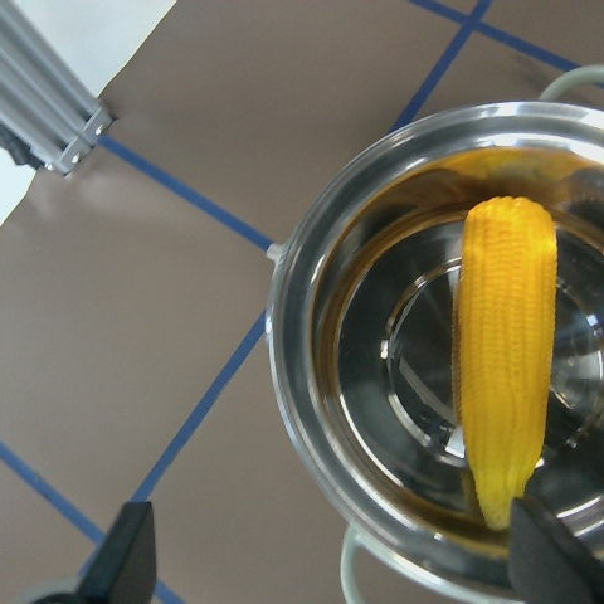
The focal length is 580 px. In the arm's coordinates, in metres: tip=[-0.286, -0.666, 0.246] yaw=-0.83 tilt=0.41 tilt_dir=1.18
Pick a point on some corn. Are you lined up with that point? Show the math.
Corn: pixel (508, 276)
Going straight down, the gripper lands at: (354, 491)
Error right in the image ≈ 0.085 m
Error up in the image ≈ 0.108 m
Image right, in the arm's axes = (cos(yaw), sin(yaw)) = (cos(-0.83), sin(-0.83)) = (0.675, -0.738)
Image up, in the arm's axes = (-sin(yaw), cos(yaw)) = (0.738, 0.675)
Move = error right · image right + error up · image up = 0.085 · (0.675, -0.738) + 0.108 · (0.738, 0.675) = (0.137, 0.010) m
New position = tip + move = (-0.286, -0.666) + (0.137, 0.010) = (-0.149, -0.656) m
Distance to move = √(0.137² + 0.010²) = 0.137 m
Lined up (within 0.02 m)? 0.137 ≥ 0.02, so no
